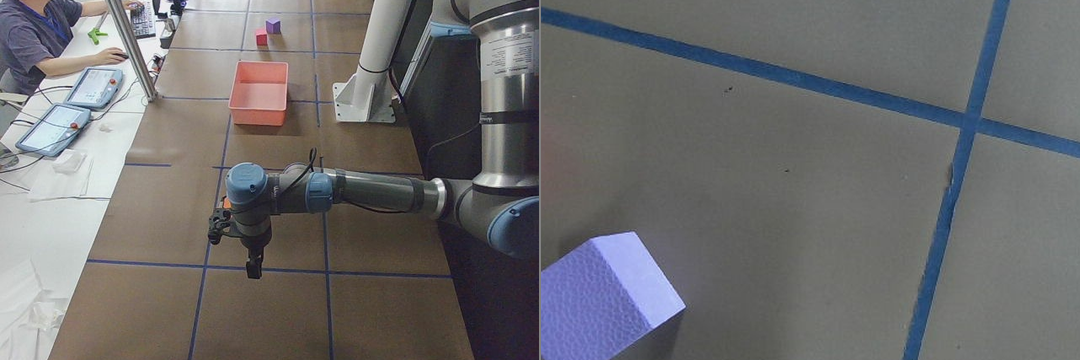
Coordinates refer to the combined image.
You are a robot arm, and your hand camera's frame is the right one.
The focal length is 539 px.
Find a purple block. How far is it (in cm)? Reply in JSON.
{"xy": [594, 305], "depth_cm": 28.7}
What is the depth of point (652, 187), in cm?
35.1
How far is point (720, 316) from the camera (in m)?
0.355
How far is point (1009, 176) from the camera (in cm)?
35.5
